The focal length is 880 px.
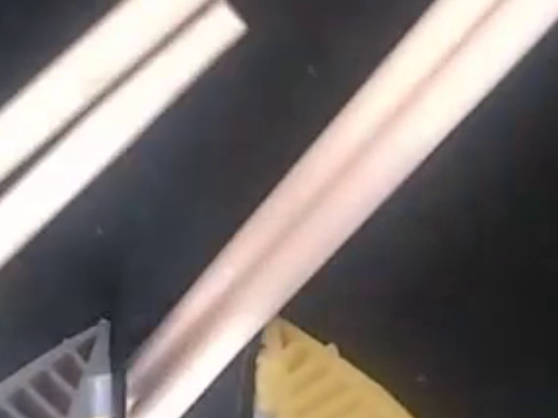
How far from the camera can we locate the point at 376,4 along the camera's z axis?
0.11 meters

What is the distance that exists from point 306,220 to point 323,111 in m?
0.02

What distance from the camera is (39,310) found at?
0.12 m

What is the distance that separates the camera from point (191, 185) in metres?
0.12

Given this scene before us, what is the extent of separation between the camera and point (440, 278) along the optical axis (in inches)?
5.07

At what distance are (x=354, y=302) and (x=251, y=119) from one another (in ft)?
0.11

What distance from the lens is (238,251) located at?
123mm

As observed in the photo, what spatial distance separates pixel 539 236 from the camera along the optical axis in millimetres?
128

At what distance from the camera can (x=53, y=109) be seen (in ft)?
0.36

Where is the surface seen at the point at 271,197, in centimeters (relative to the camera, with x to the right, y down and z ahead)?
(-0.1, -0.2, 12.0)

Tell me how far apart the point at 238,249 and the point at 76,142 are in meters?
0.03

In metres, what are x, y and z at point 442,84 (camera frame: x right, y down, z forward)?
(0.021, -0.016, 0.116)

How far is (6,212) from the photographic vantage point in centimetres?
11.6

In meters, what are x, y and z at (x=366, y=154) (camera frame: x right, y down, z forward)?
(0.012, -0.007, 0.119)

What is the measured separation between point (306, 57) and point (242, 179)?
0.02 meters

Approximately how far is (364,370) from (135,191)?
0.05m

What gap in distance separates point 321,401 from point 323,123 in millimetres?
36

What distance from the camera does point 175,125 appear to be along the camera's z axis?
113 mm
